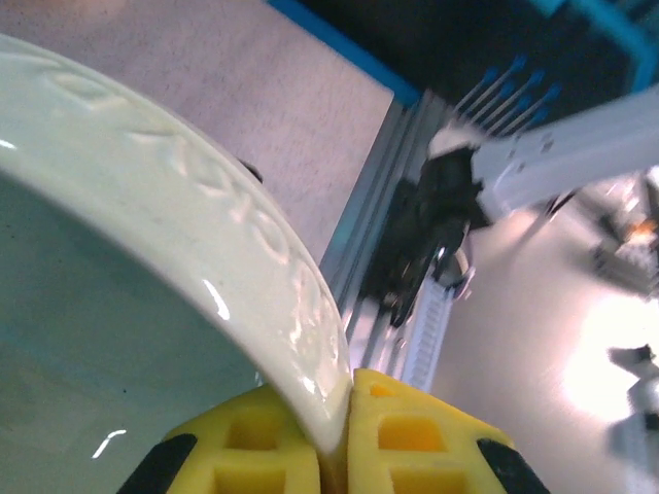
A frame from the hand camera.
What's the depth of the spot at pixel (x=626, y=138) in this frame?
31 centimetres
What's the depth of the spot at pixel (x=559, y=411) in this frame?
53 centimetres
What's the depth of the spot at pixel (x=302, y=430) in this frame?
6 centimetres
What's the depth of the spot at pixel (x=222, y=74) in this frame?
50 centimetres
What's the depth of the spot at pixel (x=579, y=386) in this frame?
56 centimetres
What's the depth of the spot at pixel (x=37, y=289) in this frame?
14 centimetres
